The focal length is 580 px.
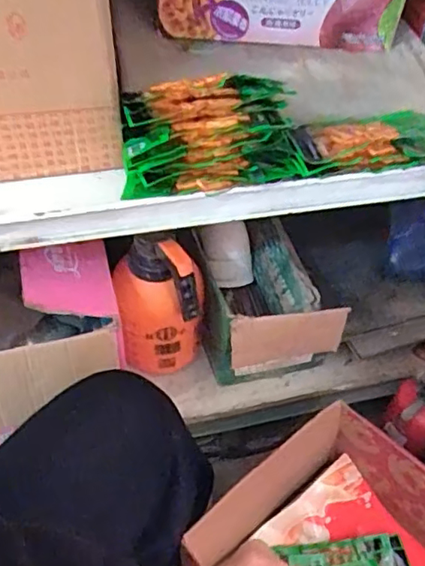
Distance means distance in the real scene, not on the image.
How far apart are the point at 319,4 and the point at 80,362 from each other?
0.51 m

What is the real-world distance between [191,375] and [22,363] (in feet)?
1.02

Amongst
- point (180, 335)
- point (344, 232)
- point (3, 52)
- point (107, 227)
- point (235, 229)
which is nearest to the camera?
point (3, 52)

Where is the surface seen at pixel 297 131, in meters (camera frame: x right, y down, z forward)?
(0.101, -0.178, 0.679)

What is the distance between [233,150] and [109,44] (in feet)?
0.51

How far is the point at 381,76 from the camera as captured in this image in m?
0.68

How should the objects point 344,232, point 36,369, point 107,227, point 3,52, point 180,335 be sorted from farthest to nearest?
point 344,232 > point 180,335 > point 36,369 > point 107,227 > point 3,52

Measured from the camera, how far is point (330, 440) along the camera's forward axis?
836 millimetres

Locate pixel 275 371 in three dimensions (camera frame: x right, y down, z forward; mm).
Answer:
(99, 141, 899)

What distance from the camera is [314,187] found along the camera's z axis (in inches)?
24.93

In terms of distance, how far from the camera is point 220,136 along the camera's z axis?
59.1 centimetres

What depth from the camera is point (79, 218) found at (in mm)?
593

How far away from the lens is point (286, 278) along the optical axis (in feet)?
2.79

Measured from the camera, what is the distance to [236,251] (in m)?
0.91

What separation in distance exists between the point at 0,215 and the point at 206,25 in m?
0.33

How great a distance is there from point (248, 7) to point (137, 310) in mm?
405

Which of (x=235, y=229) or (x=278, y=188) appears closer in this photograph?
(x=278, y=188)

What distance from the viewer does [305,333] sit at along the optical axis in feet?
2.54

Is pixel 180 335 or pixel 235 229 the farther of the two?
pixel 235 229

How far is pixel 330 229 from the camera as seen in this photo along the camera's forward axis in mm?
1036

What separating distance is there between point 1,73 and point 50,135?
0.08m

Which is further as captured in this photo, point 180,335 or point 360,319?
point 360,319

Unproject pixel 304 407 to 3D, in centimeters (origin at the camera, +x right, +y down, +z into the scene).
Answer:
(14.2, 19.1, 87.3)
